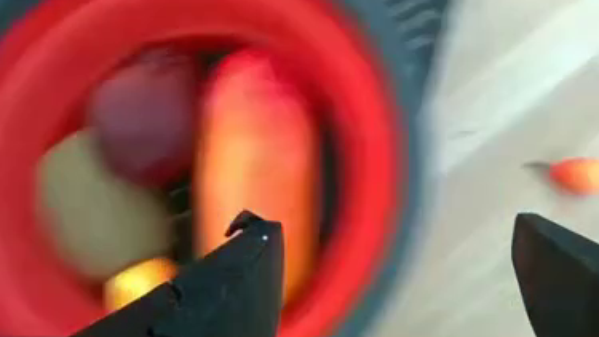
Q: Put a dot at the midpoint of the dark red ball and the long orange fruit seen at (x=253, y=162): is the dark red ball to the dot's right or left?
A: left
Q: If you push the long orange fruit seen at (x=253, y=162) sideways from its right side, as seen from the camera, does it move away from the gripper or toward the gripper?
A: away from the gripper
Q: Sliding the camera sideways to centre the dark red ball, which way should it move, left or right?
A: left
